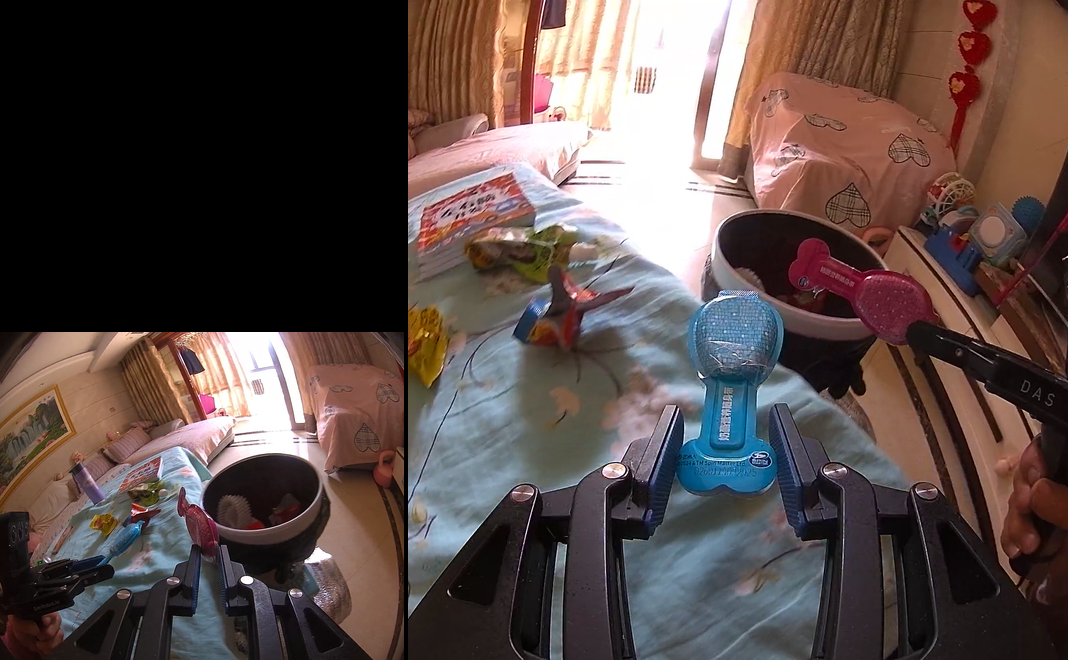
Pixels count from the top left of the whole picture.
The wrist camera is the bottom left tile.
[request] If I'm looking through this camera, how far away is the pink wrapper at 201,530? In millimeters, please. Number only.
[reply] 118
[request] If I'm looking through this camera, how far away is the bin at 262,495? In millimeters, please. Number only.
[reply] 335
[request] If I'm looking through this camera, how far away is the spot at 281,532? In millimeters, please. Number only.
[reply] 166
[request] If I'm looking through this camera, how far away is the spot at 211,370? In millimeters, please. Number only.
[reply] 2837
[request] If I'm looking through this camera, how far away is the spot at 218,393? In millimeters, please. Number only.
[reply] 3178
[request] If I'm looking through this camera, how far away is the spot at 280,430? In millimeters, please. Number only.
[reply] 1936
